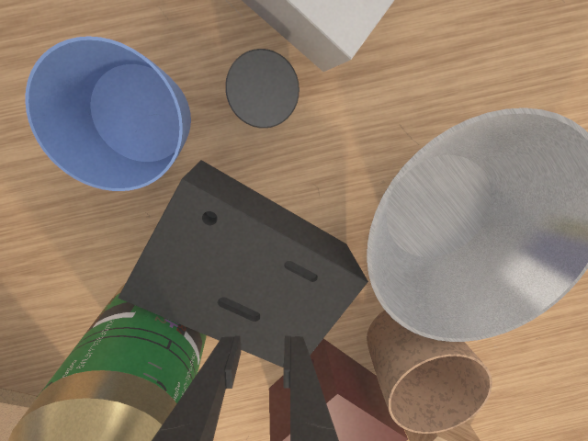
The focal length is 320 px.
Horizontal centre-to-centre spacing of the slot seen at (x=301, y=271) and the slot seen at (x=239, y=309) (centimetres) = 3.9
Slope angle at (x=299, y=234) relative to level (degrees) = 90
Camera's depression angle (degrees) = 69
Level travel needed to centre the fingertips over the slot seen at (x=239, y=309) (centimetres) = 3.0
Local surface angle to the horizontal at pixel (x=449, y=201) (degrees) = 0
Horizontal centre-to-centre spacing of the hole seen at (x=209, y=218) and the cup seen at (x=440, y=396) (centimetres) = 17.6
